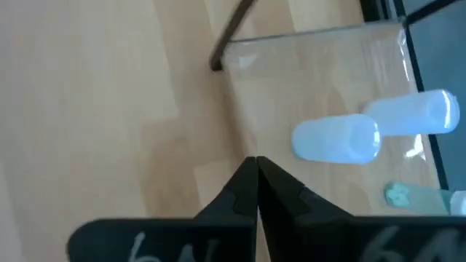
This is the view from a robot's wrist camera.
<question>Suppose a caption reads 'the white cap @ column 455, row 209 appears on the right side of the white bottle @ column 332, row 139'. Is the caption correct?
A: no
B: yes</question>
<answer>B</answer>
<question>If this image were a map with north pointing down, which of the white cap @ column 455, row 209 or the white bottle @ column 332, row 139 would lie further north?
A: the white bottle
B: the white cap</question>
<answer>B</answer>
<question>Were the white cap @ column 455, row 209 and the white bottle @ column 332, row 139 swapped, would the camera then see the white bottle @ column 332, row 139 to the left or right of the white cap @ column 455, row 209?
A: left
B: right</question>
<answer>B</answer>
